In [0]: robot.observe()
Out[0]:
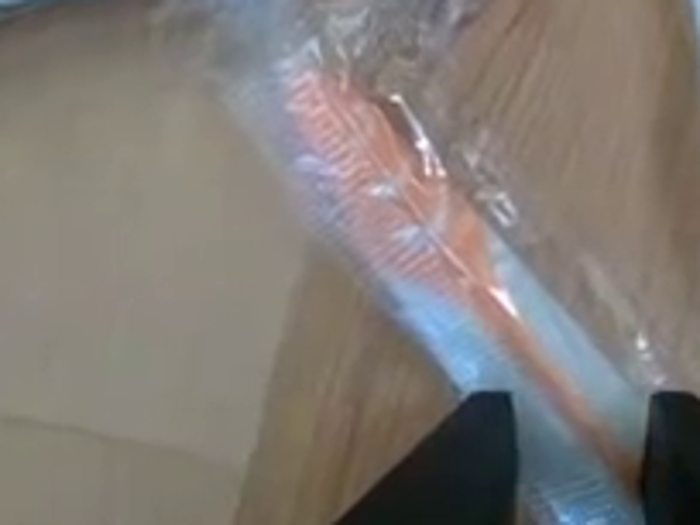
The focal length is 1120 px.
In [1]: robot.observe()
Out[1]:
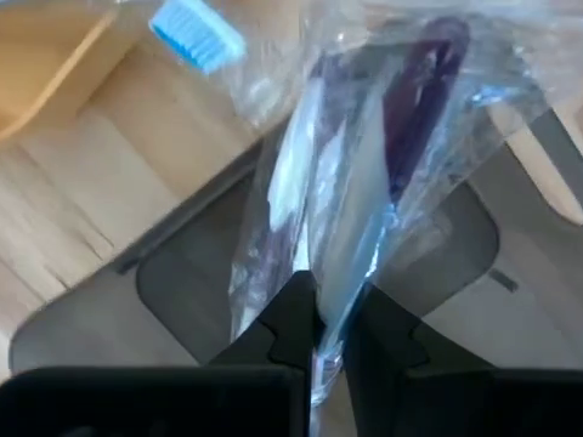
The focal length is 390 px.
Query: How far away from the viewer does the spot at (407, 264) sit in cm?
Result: 20.9cm
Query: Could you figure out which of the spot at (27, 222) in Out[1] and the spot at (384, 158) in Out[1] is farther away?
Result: the spot at (27, 222) in Out[1]
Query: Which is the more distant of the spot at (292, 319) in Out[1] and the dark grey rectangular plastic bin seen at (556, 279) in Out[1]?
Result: the dark grey rectangular plastic bin seen at (556, 279) in Out[1]
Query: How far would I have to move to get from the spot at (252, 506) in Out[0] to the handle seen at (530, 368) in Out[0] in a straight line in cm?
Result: 2.9cm
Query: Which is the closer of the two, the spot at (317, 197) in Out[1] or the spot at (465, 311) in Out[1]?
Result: the spot at (317, 197) in Out[1]
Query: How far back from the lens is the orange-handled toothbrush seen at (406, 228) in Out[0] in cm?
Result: 10.9cm
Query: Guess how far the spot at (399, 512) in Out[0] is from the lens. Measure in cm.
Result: 7.8cm
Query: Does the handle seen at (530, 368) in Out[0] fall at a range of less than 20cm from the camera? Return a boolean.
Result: true
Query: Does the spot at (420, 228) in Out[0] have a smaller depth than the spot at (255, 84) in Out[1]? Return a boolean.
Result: true
